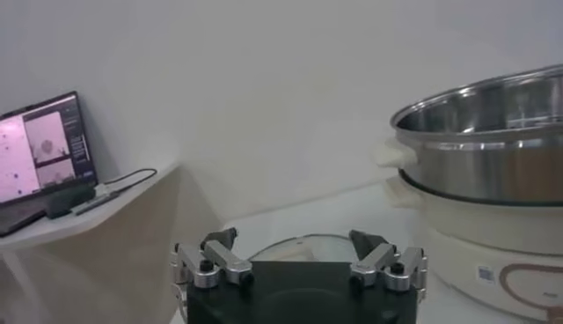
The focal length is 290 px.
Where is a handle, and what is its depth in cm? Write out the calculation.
Pixel: (393, 155)
Edge pixels: (374, 152), (415, 152)
Span in pixels = 415 - 374 = 41 px
Real span ≈ 5.3 cm
Distance = focal length * real span / span in pixels = 290 * 5.3 / 41 = 37.5 cm
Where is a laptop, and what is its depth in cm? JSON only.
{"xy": [46, 158], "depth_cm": 75.8}
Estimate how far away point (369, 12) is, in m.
0.637
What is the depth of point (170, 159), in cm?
78.3
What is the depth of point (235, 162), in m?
0.768
